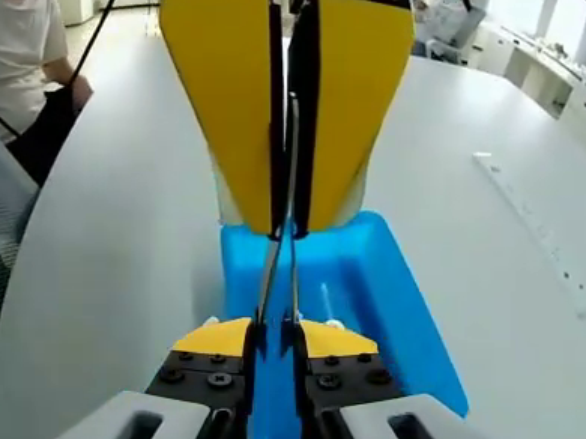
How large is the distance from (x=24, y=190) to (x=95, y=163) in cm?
8.8

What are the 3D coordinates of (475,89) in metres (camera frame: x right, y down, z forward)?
(0.470, -0.312, 0.663)

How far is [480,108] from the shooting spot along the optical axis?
572mm

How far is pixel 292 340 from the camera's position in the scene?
10.6 cm

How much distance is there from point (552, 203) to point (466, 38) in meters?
1.94

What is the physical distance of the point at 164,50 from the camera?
528mm

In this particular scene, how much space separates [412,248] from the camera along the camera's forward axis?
0.957ft

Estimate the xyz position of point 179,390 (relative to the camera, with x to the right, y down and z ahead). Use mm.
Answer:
(-27, 43, 67)

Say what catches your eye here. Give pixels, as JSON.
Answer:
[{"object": "tweezers", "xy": [275, 248]}]

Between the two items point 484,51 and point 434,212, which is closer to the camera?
point 434,212

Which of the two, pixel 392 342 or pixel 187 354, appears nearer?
pixel 187 354

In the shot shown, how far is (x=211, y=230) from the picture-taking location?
26.9 cm

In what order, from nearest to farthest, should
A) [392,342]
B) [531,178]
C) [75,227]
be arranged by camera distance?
[392,342] < [75,227] < [531,178]

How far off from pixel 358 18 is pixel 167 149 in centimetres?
32.2

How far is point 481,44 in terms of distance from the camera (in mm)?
2511

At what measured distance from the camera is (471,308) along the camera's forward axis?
0.25 meters

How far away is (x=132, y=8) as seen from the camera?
314.2 cm

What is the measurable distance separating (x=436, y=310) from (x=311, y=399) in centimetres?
21.9
